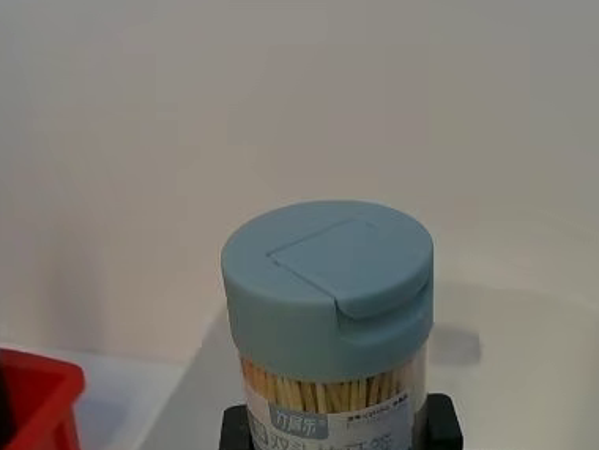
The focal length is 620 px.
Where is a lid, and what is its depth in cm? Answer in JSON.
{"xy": [330, 277], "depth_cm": 12.1}
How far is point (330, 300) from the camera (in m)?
0.114
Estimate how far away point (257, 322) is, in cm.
12.1
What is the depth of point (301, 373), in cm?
12.2
